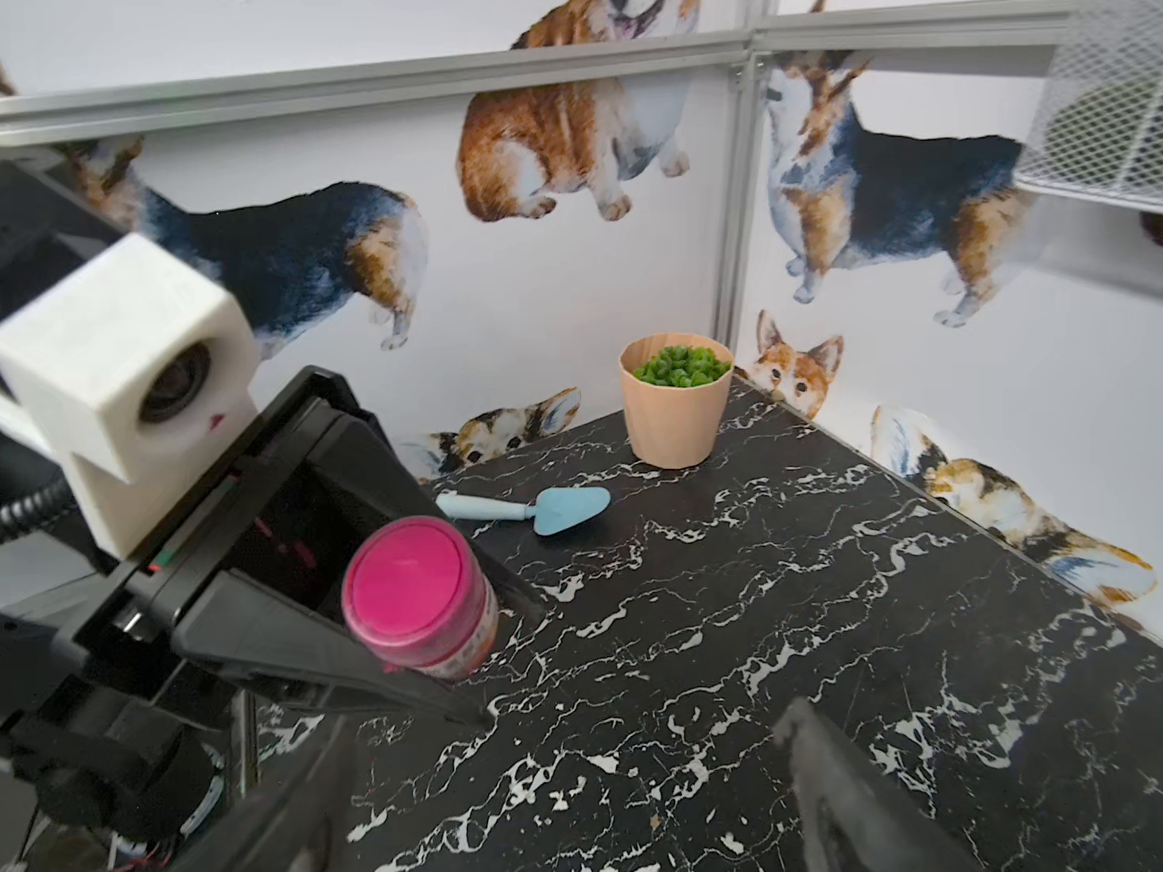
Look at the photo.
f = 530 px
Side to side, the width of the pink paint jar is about 39 millimeters.
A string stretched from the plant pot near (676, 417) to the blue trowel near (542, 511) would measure 180 millimeters.
